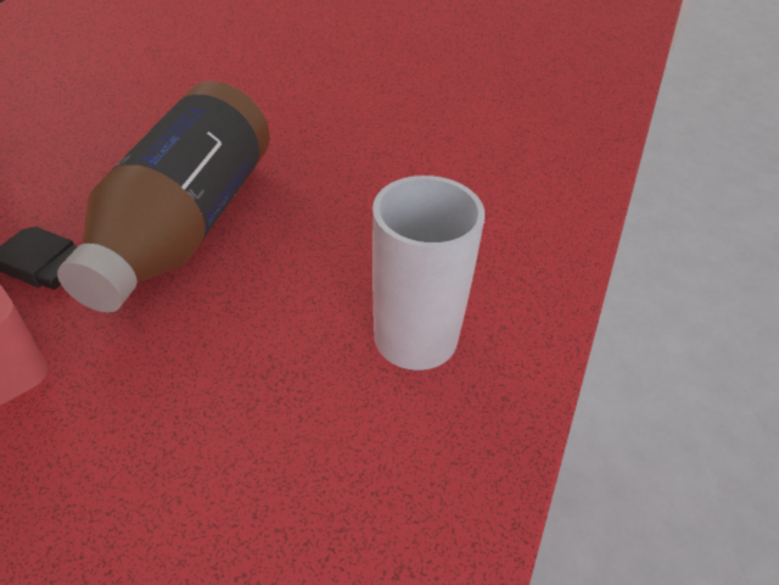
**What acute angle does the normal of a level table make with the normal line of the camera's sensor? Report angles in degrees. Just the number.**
44

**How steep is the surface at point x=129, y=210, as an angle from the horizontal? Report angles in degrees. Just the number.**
32

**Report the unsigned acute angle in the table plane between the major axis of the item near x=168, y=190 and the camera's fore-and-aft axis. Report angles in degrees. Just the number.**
13

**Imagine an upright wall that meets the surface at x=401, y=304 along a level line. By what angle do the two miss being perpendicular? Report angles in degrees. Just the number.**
89

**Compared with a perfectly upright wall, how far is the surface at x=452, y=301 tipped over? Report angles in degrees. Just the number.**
2

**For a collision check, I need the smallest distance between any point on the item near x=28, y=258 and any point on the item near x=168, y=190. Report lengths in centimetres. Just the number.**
1.1

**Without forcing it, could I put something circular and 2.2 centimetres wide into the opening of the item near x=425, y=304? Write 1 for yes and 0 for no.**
1

